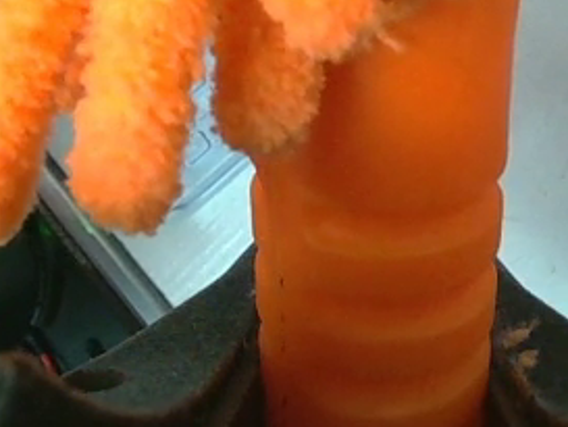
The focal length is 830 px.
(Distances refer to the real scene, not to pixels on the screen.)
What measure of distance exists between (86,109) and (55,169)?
0.295 m

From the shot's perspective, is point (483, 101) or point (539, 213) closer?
point (483, 101)

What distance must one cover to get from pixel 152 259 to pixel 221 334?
241 millimetres

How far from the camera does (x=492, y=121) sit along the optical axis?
7.4 centimetres

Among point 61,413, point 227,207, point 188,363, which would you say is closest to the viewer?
point 61,413

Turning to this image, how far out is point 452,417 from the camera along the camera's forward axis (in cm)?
8.4

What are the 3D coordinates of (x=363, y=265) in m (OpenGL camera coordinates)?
(0.007, -0.005, -0.077)

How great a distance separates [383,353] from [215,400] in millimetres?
16

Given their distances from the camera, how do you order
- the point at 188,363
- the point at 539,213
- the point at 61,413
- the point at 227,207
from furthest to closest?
the point at 227,207 → the point at 539,213 → the point at 188,363 → the point at 61,413

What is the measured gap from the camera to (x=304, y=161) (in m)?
0.074

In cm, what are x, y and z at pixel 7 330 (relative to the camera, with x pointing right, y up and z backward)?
(-9.9, -4.1, -31.5)

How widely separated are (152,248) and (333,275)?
26.0 cm

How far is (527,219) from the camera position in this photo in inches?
11.17

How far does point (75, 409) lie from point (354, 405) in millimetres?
45

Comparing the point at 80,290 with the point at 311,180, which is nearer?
the point at 311,180

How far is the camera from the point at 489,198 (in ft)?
0.258

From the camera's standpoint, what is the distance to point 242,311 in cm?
10.2

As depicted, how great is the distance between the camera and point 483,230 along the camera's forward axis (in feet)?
0.259

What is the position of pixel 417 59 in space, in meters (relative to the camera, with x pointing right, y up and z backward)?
(0.011, 0.013, -0.066)

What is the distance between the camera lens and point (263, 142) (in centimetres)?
6.6

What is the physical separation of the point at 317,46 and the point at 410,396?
3.9 centimetres

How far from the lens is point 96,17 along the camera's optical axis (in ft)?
0.207
